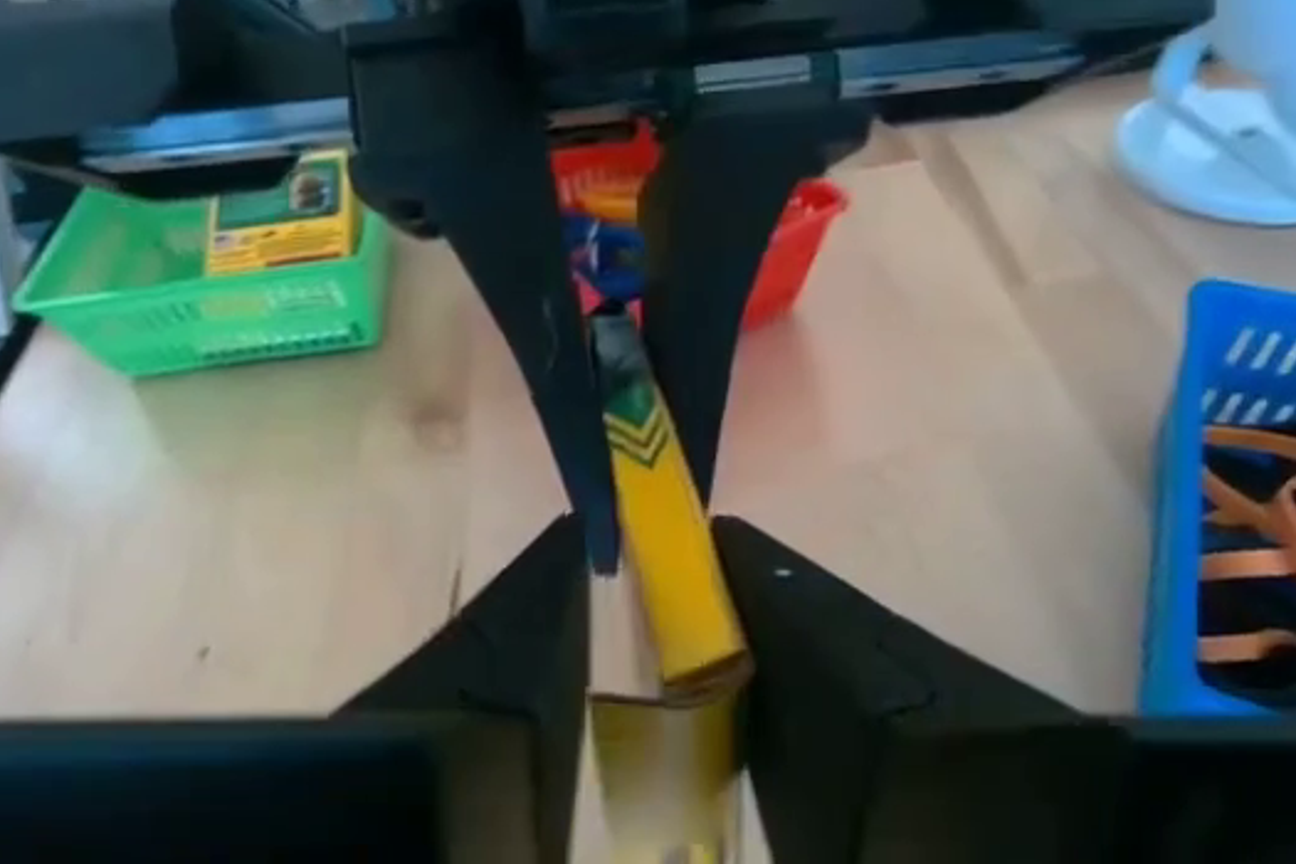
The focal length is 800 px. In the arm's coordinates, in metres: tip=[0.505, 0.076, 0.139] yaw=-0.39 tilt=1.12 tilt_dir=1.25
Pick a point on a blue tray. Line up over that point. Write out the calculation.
Blue tray: at (1279, 349)
Spot straight below the gripper: (659, 550)
Gap right in the picture ≈ 0.204 m
Gap up in the picture ≈ 0.132 m
Picture right, in the arm's axes = (cos(yaw), sin(yaw)) = (cos(-0.39), sin(-0.39)) = (0.925, -0.380)
Picture up, in the arm's axes = (-sin(yaw), cos(yaw)) = (0.380, 0.925)
Move = gap right * picture right + gap up * picture up = 0.204 * (0.925, -0.380) + 0.132 * (0.380, 0.925) = (0.239, 0.045) m
Goal = tip + move = (0.505, 0.076) + (0.239, 0.045) = (0.744, 0.121) m
Length of the move = sqrt(0.239^2 + 0.045^2) = 0.243 m
Lined up to begin with (within 0.02 m)? 0.243 >= 0.02, so no
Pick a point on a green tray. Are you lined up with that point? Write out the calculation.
Green tray: at (166, 319)
Spot straight below the gripper: (659, 550)
Gap right in the picture ≈ -0.206 m
Gap up in the picture ≈ 0.204 m
Picture right, in the arm's axes = (cos(yaw), sin(yaw)) = (cos(-0.39), sin(-0.39)) = (0.925, -0.380)
Picture up, in the arm's axes = (-sin(yaw), cos(yaw)) = (0.380, 0.925)
Move = gap right * picture right + gap up * picture up = -0.206 * (0.925, -0.380) + 0.204 * (0.380, 0.925) = (-0.113, 0.267) m
Goal = tip + move = (0.505, 0.076) + (-0.113, 0.267) = (0.392, 0.343) m
Length of the move = sqrt((-0.113)^2 + 0.267^2) = 0.290 m
Lined up (within 0.02 m)? 0.290 >= 0.02, so no
